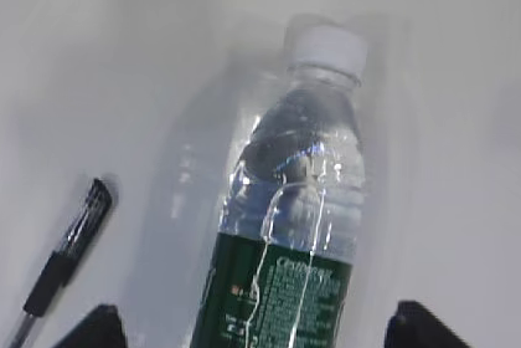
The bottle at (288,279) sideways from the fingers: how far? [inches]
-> 0.6 inches to the right
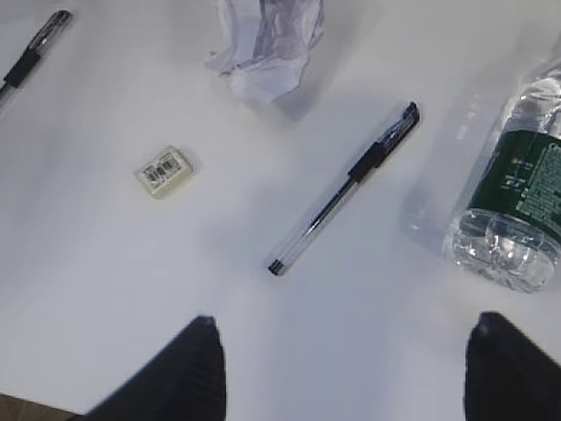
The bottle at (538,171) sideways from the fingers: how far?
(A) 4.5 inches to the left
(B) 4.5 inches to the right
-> B
